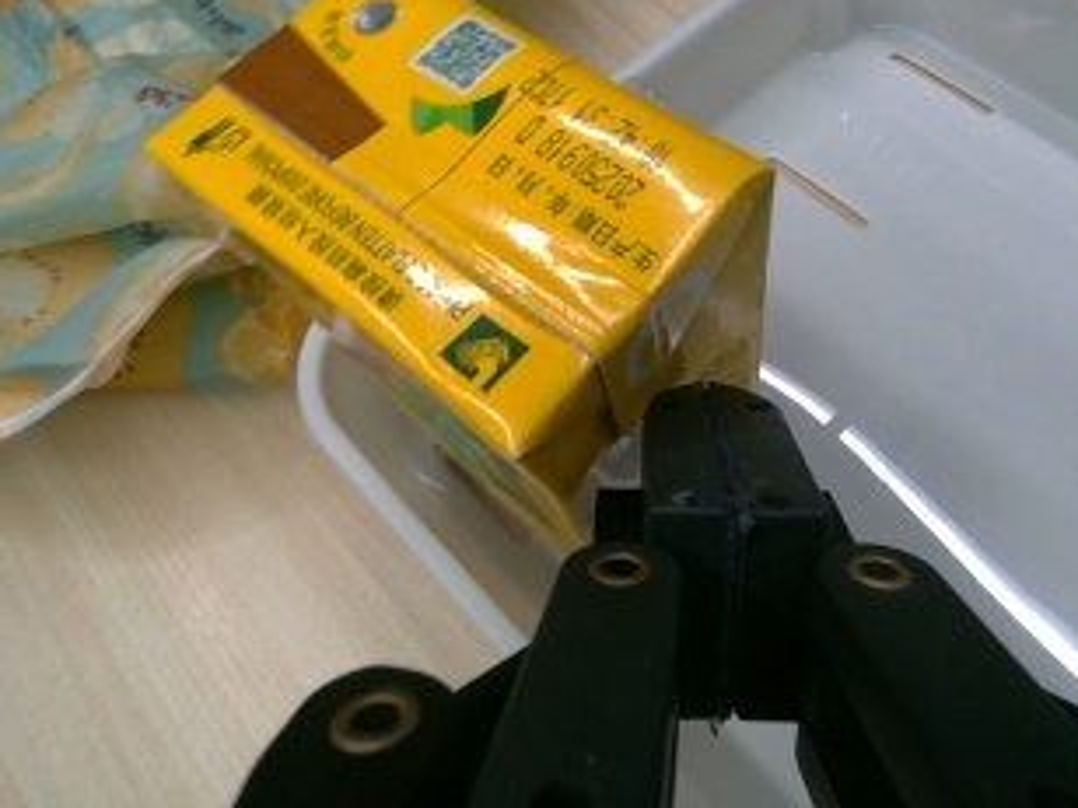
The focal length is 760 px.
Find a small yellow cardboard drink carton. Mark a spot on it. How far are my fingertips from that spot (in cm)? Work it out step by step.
Where the fingertips would meet: at (688, 432), depth ≈ 11.2 cm
Small yellow cardboard drink carton: at (523, 225), depth ≈ 10.3 cm
Ahead = object depth − fingertip depth = 10.3 − 11.2 = -0.9 cm
Right of the fingertips ≈ -2.3 cm
Down from the fingertips ≈ -2.9 cm
Distance = √(ahead² + right² + down²) = √((-0.9)² + (-2.3)² + (-2.9)²) = 3.8 cm
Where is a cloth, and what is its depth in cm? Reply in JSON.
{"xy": [71, 281], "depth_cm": 17.0}
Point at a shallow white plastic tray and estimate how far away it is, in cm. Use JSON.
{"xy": [1069, 348], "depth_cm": 18.5}
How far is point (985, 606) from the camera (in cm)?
16.2
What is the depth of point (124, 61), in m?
0.18
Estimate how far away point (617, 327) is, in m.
0.10
